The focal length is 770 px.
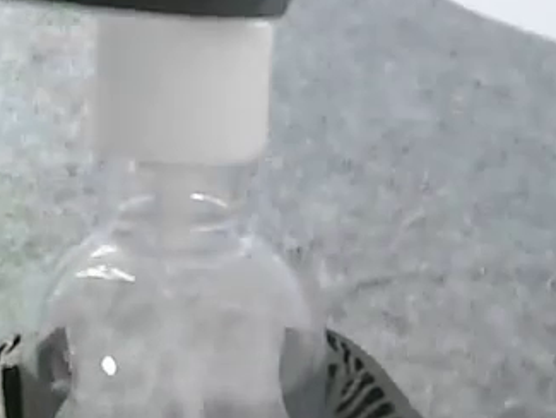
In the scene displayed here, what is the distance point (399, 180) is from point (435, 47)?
0.116 metres

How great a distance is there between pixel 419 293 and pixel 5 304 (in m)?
0.155

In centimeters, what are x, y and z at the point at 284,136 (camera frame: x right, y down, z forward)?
(0.3, -3.4, 36.1)

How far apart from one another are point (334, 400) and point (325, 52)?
1.074 feet

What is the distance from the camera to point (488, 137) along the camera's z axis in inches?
14.68

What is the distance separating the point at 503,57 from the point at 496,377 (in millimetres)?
209

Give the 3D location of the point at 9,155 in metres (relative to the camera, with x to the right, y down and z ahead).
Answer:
(-0.120, -0.024, 0.335)

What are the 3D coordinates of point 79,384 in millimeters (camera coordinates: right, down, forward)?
(-29, 25, 110)

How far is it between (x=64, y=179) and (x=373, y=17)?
0.704 ft

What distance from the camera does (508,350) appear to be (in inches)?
11.21

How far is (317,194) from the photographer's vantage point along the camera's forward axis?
0.334 metres

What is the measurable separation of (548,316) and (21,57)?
0.276m

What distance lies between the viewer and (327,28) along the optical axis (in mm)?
437

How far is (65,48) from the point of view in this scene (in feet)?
1.303

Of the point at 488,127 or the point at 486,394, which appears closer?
the point at 486,394

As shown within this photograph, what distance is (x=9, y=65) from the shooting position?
38.3cm

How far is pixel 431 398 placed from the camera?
0.878 feet

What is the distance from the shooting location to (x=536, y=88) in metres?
0.407

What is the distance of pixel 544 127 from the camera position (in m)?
0.382

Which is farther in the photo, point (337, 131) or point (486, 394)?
point (337, 131)
